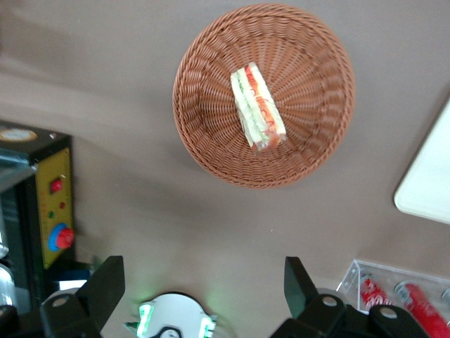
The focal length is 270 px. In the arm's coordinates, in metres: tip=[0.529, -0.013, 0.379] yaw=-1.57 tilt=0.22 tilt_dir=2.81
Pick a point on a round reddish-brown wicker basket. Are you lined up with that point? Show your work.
Round reddish-brown wicker basket: pixel (204, 141)
Going straight down, the gripper lands at: (233, 128)
Offset right in the picture ≈ -0.051 m
Offset up in the picture ≈ -0.023 m
Picture right, in the arm's axes = (cos(yaw), sin(yaw)) = (cos(-1.57), sin(-1.57)) = (0.001, -1.000)
Picture up, in the arm's axes = (-sin(yaw), cos(yaw)) = (1.000, 0.001)
Move = offset right × picture right + offset up × picture up = -0.051 × (0.001, -1.000) + (-0.023) × (1.000, 0.001) = (-0.023, 0.051) m
Target = tip + move = (0.529, -0.013) + (-0.023, 0.051) = (0.506, 0.038) m
Length of the move = √((-0.023)² + 0.051²) = 0.056 m
Lined up (within 0.02 m)? 0.056 ≥ 0.02, so no
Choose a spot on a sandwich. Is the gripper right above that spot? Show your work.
Sandwich: pixel (258, 107)
Going straight down, the gripper lands at: (233, 128)
Offset right in the picture ≈ 0.041 m
Offset up in the picture ≈ 0.049 m
Picture right, in the arm's axes = (cos(yaw), sin(yaw)) = (cos(-1.57), sin(-1.57)) = (0.001, -1.000)
Picture up, in the arm's axes = (-sin(yaw), cos(yaw)) = (1.000, 0.001)
Move = offset right × picture right + offset up × picture up = 0.041 × (0.001, -1.000) + 0.049 × (1.000, 0.001) = (0.049, -0.041) m
Target = tip + move = (0.529, -0.013) + (0.049, -0.041) = (0.578, -0.054) m
Length of the move = √(0.049² + (-0.041)²) = 0.064 m
Lined up (within 0.02 m)? 0.064 ≥ 0.02, so no
